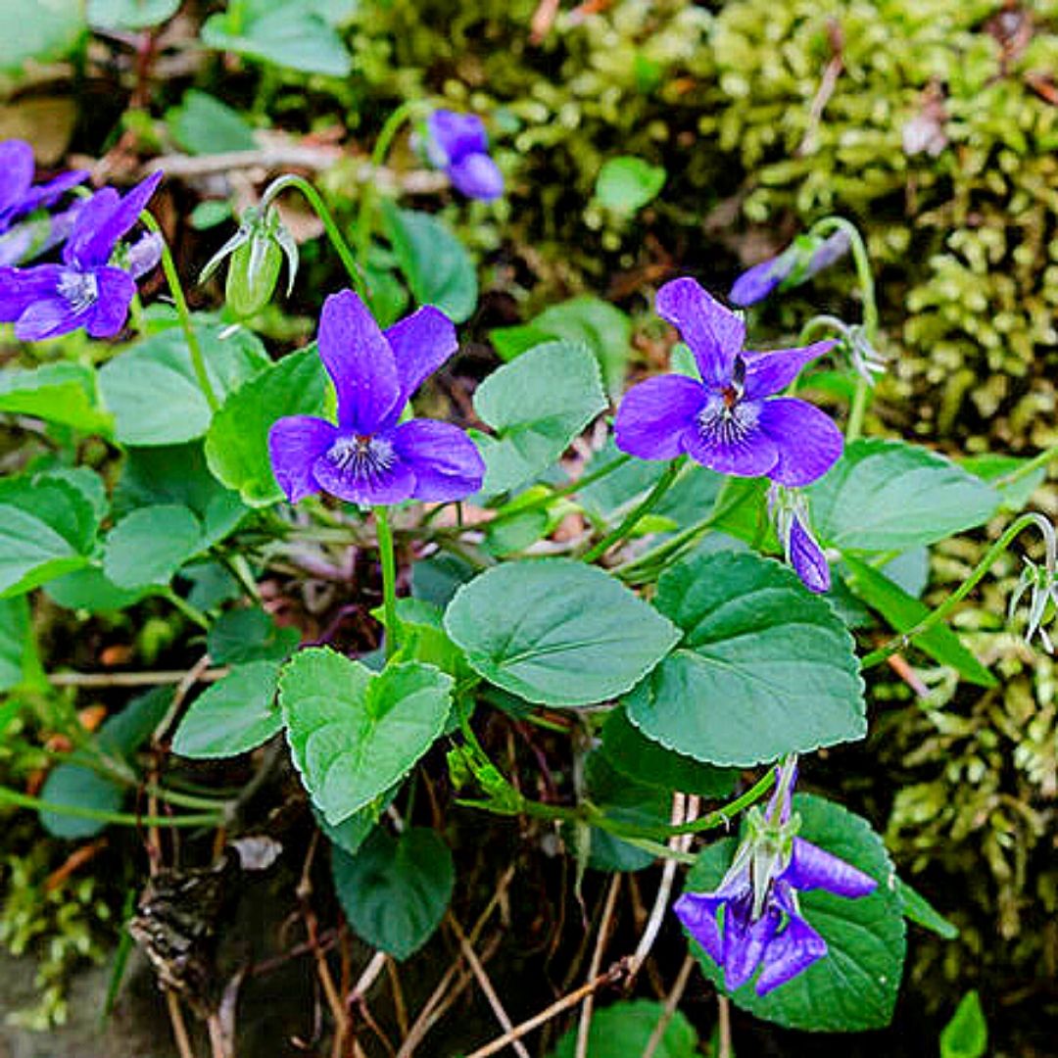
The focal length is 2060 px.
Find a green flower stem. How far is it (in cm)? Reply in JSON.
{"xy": [869, 310], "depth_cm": 25.8}
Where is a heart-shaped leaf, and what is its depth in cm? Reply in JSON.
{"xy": [358, 725], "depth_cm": 20.1}
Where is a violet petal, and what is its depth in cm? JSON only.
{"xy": [359, 364], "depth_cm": 19.9}
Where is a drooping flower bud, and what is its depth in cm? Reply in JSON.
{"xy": [255, 262], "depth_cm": 21.6}
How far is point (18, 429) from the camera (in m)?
0.307
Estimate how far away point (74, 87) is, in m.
0.340
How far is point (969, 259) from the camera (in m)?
0.295
